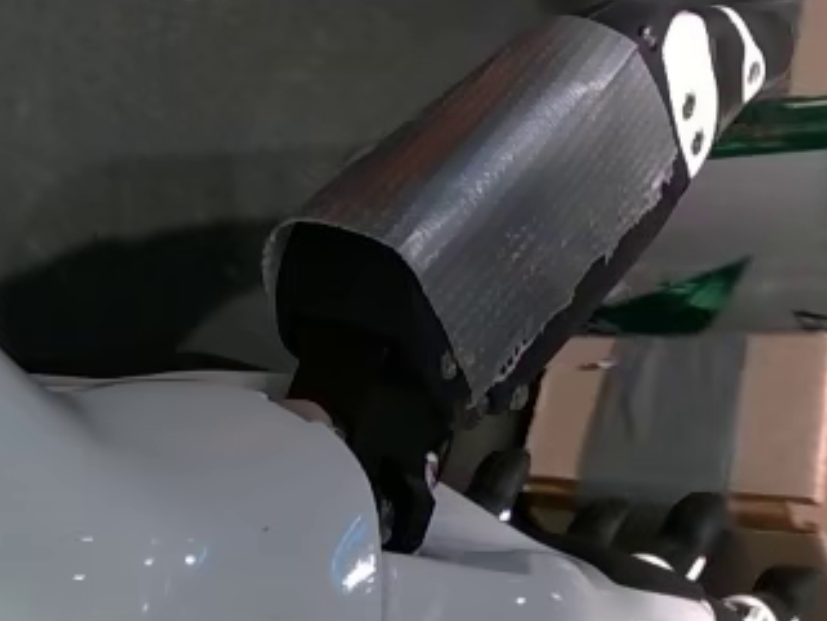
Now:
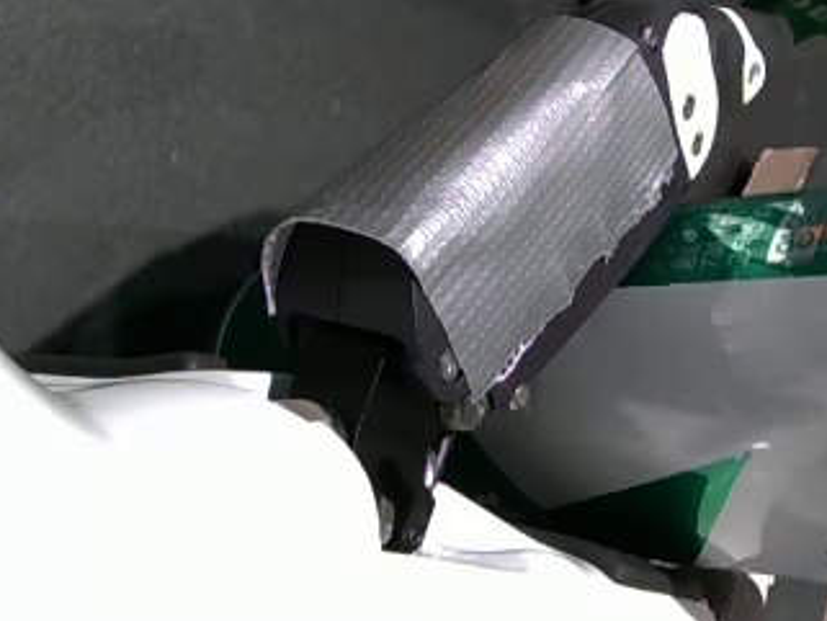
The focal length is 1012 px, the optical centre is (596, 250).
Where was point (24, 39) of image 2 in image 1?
[205, 0]
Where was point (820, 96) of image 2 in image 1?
out of view
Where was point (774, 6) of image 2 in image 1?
out of view
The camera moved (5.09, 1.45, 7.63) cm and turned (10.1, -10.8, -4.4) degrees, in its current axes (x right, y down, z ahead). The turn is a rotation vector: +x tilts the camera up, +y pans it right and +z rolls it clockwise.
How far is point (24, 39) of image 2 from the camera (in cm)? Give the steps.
In image 1: (205, 0)
Lens distortion: small
Without the rotation = (205, 0) rotated by (-10.1, 10.8, 4.4) degrees = (431, 171)
Disparity in x = 431 - 24 = 407 px
Pixels from centre = 431 - 596 = -165 px
Depth = (focal length * move right - pixels from centre * move ahead) / disparity = (1012 * 5.09 - (-165) * 7.63) / 407 = (5151.08 - (-1258.95)) / 407 = 6410.03 / 407 = 15.7 cm
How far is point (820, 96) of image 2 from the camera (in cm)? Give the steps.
In image 1: out of view, so can't triangulate
Depth ≈ 40.4 cm
